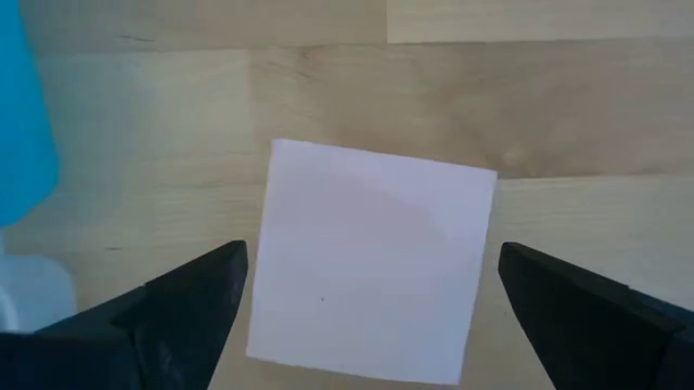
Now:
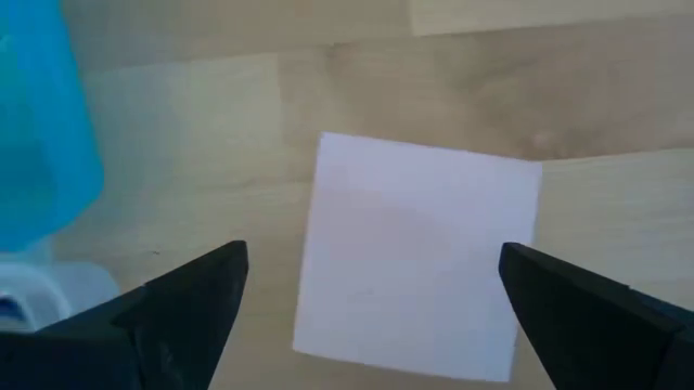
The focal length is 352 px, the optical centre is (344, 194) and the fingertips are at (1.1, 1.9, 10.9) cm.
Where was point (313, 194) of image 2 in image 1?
[266, 198]
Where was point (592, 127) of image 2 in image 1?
[563, 147]
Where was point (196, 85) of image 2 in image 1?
[159, 79]
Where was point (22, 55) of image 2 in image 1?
out of view
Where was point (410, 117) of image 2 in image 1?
[380, 125]
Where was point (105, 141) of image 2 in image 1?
[62, 132]
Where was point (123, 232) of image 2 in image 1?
[79, 227]
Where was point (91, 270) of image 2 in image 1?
[46, 265]
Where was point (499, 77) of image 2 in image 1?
[474, 91]
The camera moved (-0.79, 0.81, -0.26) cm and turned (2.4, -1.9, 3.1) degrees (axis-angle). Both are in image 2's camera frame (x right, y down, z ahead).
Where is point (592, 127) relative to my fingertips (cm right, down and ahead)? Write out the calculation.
Match in image 1: (563, 147)
Lens distortion: small
Without the rotation = (563, 147) rotated by (-2.4, 1.9, -3.1) degrees = (576, 149)
Shift in y = 149 - 127 = 22 px
Pixels from centre = 149 - 194 = -45 px
Depth = (focal length * move down - pixels from centre * move ahead) / shift = (352 * 0.81 - (-45) * (-0.26)) / 22 = (285.12 - 11.7) / 22 = 273.42 / 22 = 12.4 cm
Right of the camera: about 8.9 cm
Down from the camera: about -2.4 cm
Offset = (right, down, depth) - fingertips = (8.9, -2.4, 12.4) - (1.1, 1.9, 10.9) = (7.8, -4.3, 1.5) cm
Between the fingers? no
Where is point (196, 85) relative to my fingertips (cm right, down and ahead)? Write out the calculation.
Match in image 1: (159, 79)
Lens distortion: small
Without the rotation = (159, 79) rotated by (-2.4, 1.9, -3.1) degrees = (170, 106)
Shift in x = 170 - 196 = -26 px
Pixels from centre = 170 - 344 = -174 px
Depth = (focal length * move right - pixels from centre * move ahead) / shift = (352 * (-0.79) - (-174) * (-0.26)) / (-26) = (-278.08 - 45.24) / (-26) = -323.32 / (-26) = 12.4 cm
Right of the camera = (x - centre x) * depth / focal length = (196 - 344) * 12.4 / 352 = -5.2 cm
Down from the camera = (y - centre y) * depth / focal length = (85 - 194) * 12.4 / 352 = -3.8 cm
Offset = (right, down, depth) - fingertips = (-5.2, -3.8, 12.4) - (1.1, 1.9, 10.9) = (-6.3, -5.7, 1.5) cm
Between the fingers? no
